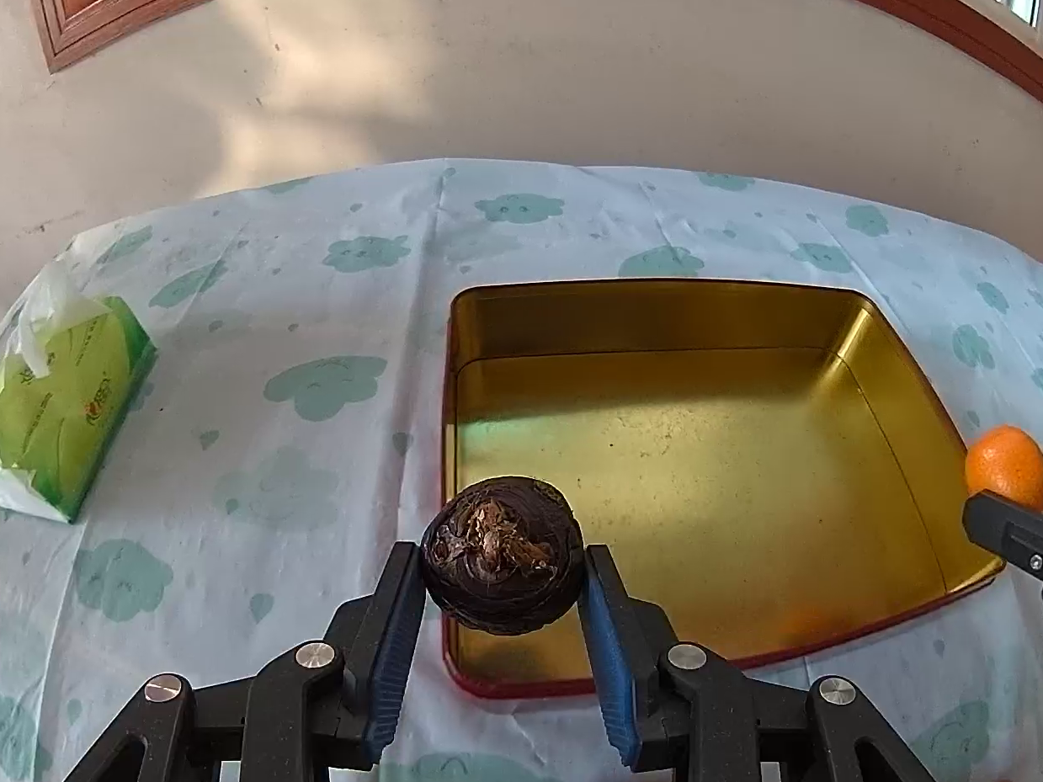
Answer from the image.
Which side of the green tissue pack would I tap, left or right as seen in the image, to move it farther from the dark wrinkled fruit near (502, 552)?
right
If a ripple spread out evenly in all directions from the camera, which object would it pass first, the dark wrinkled fruit near (502, 552) or the green tissue pack?
the dark wrinkled fruit
Which way does the dark wrinkled fruit near (502, 552) slide in the picture if it's pulled away from the green tissue pack, left or right?
right
Which way should a virtual pan shift the view, left or right, so that the cloud-print cloth near (268, 465) drifts toward the edge?
right
If the camera fired its flash, would the dark wrinkled fruit near (502, 552) catch more of that light than the green tissue pack?
yes
